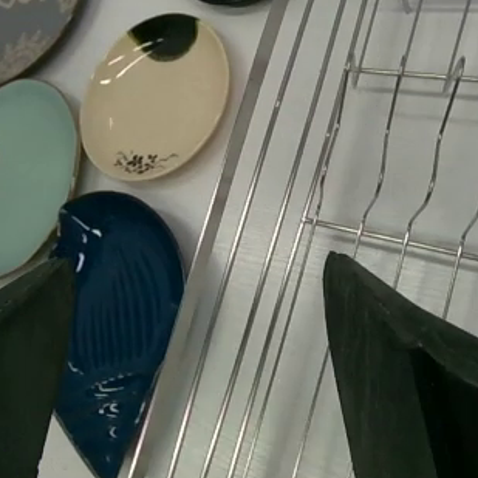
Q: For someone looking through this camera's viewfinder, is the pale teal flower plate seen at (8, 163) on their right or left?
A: left
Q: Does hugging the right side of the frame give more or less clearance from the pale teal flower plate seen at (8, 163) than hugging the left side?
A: more
